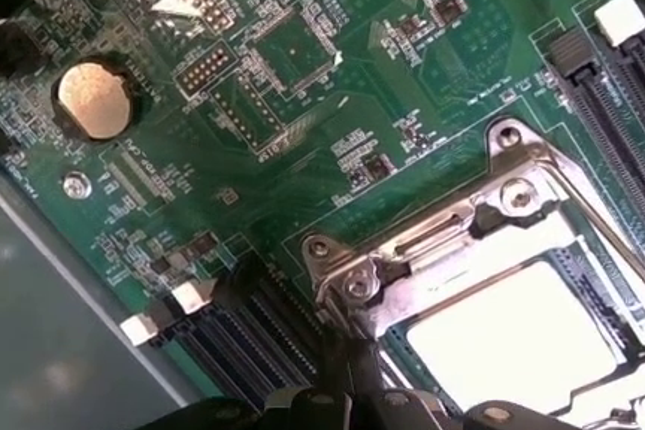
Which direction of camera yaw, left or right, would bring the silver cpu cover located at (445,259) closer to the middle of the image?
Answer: right
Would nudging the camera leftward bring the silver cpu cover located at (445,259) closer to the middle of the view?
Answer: no
